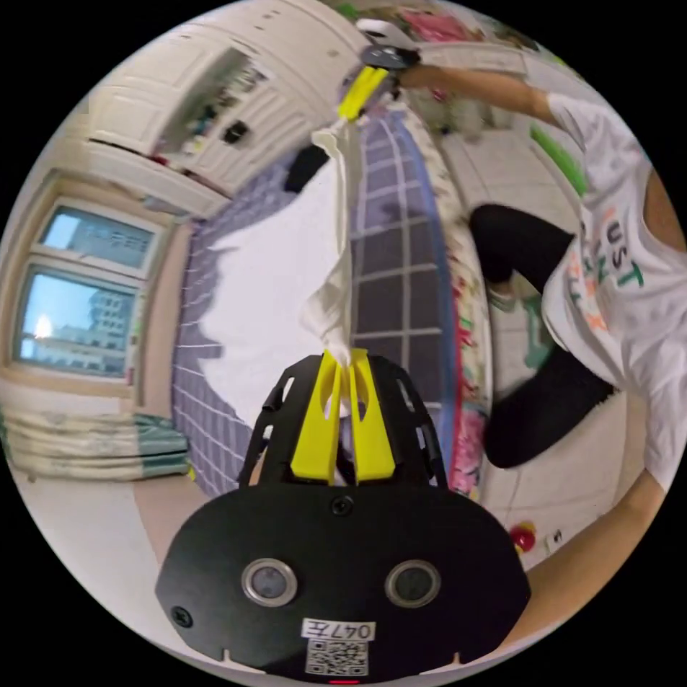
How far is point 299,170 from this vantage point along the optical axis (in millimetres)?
1122

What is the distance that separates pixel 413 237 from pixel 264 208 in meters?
1.26

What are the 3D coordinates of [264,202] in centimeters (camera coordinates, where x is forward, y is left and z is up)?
(134.4, 64.4, 115.0)

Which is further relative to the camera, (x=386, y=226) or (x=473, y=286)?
(x=386, y=226)

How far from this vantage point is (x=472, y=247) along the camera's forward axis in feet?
1.87

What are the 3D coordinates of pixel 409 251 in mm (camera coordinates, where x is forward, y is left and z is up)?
(673, -240, 337)

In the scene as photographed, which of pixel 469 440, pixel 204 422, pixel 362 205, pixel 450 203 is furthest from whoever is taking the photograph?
pixel 204 422

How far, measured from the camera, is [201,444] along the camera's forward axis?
4.134ft

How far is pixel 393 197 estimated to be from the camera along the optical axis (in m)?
0.75

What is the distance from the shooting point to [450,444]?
49.7cm

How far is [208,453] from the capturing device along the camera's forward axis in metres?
1.18

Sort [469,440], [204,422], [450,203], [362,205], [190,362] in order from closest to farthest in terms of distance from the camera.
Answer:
[469,440], [450,203], [362,205], [204,422], [190,362]

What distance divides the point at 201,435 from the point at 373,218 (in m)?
1.85

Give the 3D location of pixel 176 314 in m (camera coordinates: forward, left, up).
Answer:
(1.851, 1.925, 0.345)

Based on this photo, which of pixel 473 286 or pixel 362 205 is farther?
pixel 362 205

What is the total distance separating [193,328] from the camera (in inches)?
64.55

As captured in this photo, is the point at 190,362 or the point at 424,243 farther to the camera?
the point at 190,362

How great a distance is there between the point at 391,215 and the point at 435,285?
383 millimetres

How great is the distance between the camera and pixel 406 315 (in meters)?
0.64

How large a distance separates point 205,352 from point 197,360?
0.639ft

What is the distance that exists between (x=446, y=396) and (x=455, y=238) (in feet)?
1.74

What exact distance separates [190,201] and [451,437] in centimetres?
291.9

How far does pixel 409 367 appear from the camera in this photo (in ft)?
2.00
